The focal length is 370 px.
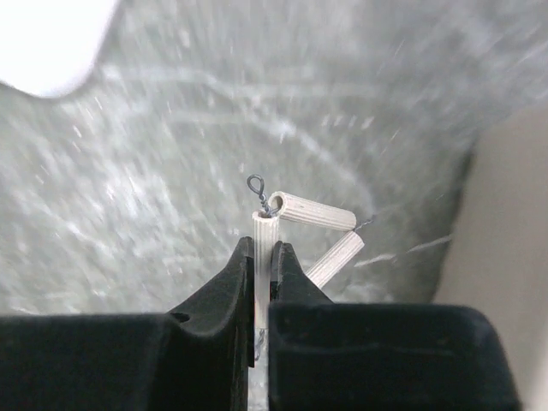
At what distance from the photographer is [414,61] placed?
10.59 inches

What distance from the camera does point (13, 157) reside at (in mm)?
272

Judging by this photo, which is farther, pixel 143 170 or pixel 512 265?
pixel 143 170

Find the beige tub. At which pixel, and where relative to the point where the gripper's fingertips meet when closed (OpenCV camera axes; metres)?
(506, 214), offset (0.130, -0.013, 0.052)

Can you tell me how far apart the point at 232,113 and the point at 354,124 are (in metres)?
0.090

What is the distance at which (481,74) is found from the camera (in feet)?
0.885

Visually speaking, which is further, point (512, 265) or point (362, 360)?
point (512, 265)

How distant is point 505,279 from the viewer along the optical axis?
18.4 cm

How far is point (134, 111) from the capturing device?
27.1cm

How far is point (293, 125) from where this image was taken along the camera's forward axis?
27.2 centimetres

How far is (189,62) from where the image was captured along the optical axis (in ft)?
0.880

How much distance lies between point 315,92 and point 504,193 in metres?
0.142

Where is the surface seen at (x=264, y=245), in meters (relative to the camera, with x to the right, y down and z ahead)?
(-0.004, 0.015, 0.138)

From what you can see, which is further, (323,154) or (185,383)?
(323,154)

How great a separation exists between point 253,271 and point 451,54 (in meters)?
0.247

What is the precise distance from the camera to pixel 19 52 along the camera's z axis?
251 millimetres

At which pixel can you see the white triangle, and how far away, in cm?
(309, 210), 15.0 cm

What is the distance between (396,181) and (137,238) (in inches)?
7.75

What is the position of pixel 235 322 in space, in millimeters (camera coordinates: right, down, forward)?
(-7, 22, 71)
